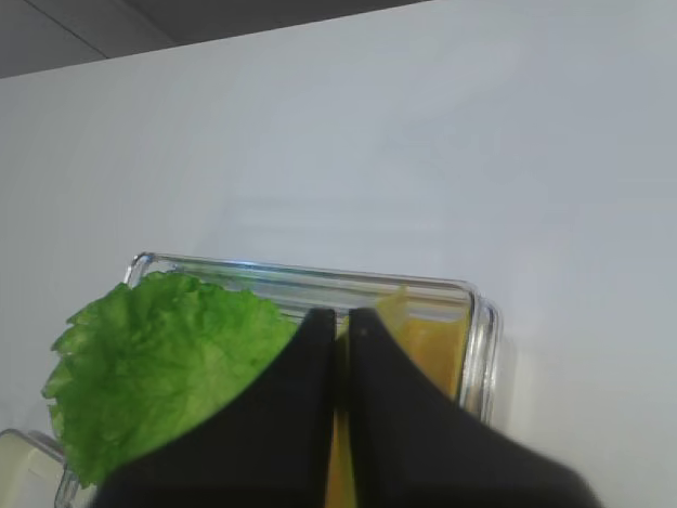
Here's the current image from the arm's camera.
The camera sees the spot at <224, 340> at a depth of 29cm.
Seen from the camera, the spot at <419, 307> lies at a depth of 21cm.
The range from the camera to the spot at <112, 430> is 27cm.
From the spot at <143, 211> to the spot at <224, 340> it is 18cm.
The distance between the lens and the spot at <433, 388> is 8cm.
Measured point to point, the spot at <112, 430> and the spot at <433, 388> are 23cm apart.
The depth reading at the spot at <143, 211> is 42cm.
